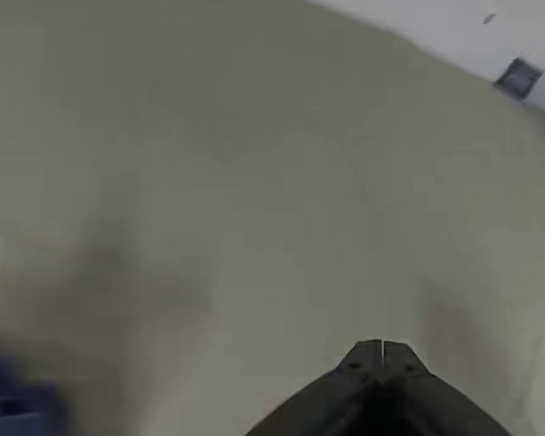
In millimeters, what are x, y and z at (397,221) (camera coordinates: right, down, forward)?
(157, 5, 442)

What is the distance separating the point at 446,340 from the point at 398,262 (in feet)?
0.350

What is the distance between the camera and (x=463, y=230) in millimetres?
480

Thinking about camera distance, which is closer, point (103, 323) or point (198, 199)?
point (103, 323)

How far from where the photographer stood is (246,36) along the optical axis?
23.70 inches

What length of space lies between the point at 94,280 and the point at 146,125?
188 mm

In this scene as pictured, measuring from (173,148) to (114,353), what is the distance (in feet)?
0.719

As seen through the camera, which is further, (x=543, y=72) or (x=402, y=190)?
(x=543, y=72)

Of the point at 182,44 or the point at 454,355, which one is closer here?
the point at 454,355

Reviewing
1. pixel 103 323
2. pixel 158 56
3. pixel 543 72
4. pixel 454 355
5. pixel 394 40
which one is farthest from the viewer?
pixel 543 72

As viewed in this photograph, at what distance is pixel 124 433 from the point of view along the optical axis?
221 mm

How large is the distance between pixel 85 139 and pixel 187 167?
0.115m

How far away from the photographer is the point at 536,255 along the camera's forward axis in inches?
20.23

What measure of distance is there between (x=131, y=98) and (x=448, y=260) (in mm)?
444

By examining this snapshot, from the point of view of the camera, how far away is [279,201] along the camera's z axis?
0.397 m

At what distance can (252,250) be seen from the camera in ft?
1.145

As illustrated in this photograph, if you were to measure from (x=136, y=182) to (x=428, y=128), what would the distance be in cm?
53.9

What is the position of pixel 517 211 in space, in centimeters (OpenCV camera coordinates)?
(45.6, -0.6, 57.6)

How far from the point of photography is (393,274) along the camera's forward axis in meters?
0.386

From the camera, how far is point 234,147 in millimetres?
423

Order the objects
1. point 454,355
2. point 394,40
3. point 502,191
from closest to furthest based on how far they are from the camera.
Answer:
point 454,355 → point 502,191 → point 394,40

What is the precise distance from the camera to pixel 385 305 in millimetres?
359

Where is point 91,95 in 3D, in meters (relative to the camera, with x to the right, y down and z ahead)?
(-0.220, -0.133, 0.389)
